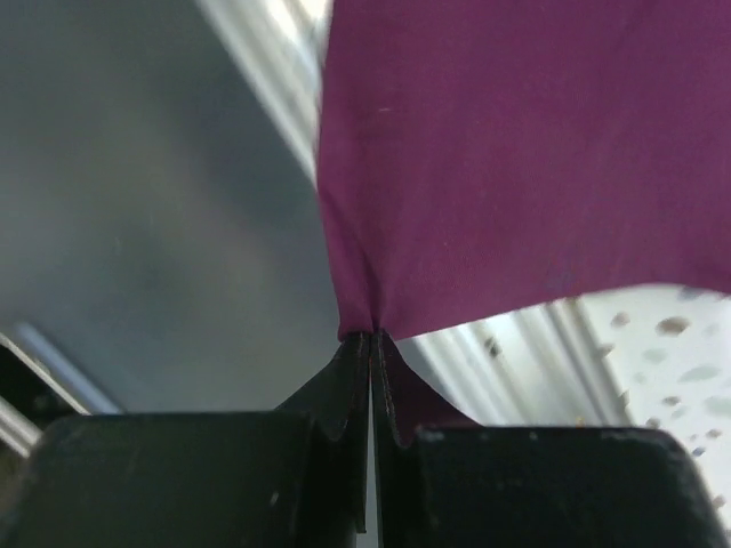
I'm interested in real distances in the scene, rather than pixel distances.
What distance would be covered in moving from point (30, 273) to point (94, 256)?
0.068 meters

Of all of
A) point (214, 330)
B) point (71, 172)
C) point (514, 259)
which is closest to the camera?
point (514, 259)

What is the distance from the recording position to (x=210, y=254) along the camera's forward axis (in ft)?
1.056

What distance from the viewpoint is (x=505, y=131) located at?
21.6 centimetres

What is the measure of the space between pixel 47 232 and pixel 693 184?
16.55 inches

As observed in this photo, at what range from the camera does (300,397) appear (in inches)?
3.35

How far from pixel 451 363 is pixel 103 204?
0.274m

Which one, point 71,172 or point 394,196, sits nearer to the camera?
point 394,196

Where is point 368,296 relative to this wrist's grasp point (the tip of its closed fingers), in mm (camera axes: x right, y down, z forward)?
(-2, -9, 118)

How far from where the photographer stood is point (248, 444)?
3.2 centimetres

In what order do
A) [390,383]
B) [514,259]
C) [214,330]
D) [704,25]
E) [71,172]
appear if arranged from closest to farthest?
[390,383] < [704,25] < [514,259] < [71,172] < [214,330]

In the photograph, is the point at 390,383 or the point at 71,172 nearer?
the point at 390,383

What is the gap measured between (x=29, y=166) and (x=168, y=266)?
11.4 cm

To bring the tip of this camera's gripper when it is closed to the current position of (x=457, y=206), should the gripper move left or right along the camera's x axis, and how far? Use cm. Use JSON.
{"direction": "right", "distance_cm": 4.6}

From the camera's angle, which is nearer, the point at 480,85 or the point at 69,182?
the point at 480,85

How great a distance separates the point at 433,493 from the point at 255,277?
30.7 centimetres

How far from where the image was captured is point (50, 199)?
0.321 m

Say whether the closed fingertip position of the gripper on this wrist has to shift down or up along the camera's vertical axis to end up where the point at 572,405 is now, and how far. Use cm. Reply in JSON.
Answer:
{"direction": "down", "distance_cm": 7.2}

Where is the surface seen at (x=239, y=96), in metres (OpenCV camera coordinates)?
(-0.078, -0.107, 0.258)

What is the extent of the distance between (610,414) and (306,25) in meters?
0.319

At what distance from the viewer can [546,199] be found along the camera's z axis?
23.2 centimetres

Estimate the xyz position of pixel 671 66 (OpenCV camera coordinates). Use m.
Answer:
(0.128, -0.093, 0.192)

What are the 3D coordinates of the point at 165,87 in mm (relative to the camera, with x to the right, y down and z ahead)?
(-125, -116, 266)

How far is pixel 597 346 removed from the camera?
0.294 metres

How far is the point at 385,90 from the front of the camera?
0.218 meters

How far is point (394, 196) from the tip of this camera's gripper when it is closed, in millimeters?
112

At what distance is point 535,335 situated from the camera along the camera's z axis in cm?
29.8
